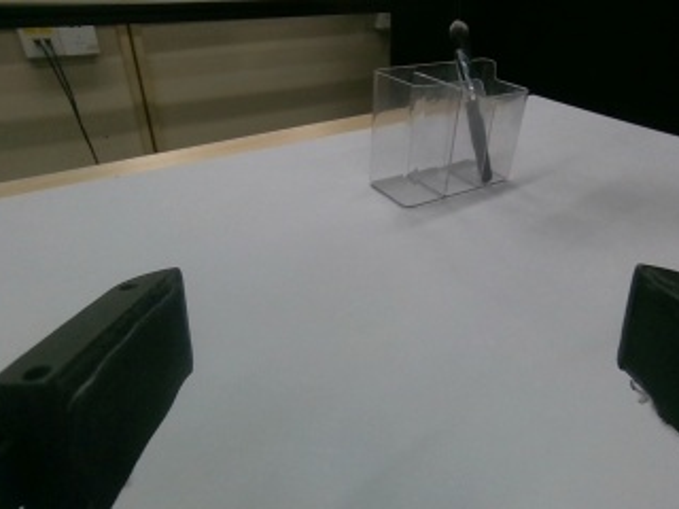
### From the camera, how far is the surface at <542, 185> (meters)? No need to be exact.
0.43

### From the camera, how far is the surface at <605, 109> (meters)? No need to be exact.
0.90

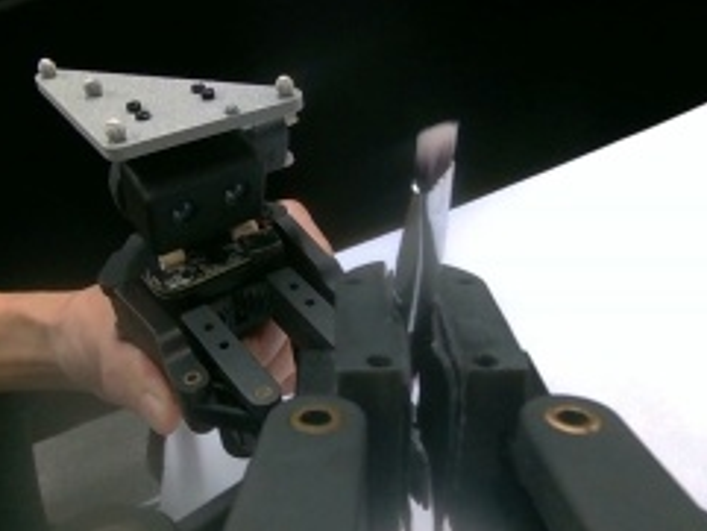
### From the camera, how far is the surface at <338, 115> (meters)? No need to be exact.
0.85

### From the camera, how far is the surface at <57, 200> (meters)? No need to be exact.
0.91

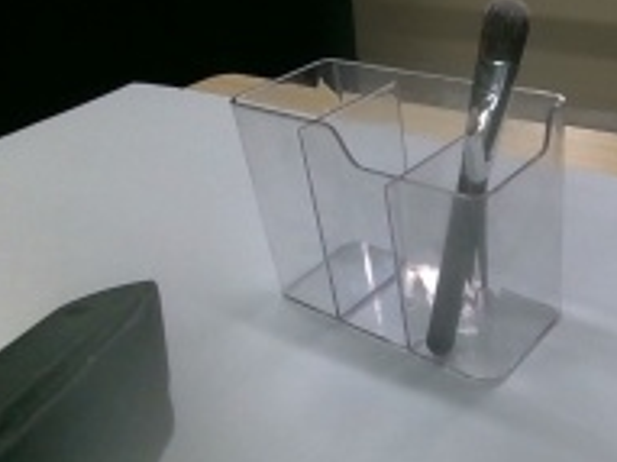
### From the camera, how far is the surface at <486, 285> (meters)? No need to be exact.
0.24

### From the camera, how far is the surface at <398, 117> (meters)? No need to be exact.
0.31

